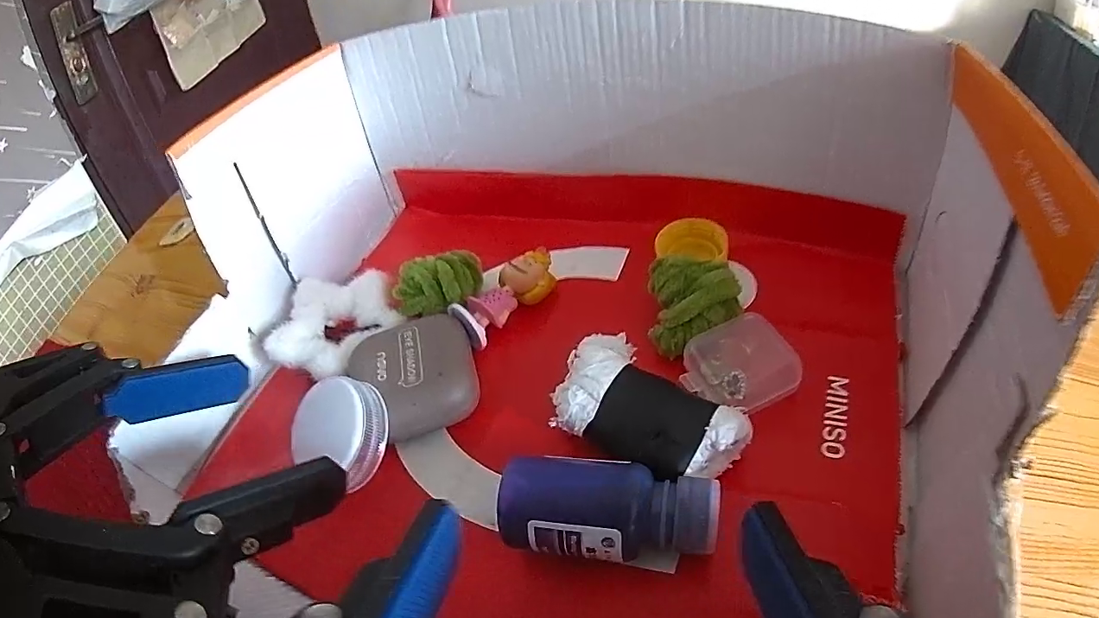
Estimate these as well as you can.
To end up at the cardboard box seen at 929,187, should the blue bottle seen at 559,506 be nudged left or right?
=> Right
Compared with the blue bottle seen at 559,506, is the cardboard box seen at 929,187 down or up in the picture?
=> Up
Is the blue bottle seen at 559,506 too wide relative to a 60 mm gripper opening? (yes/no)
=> No
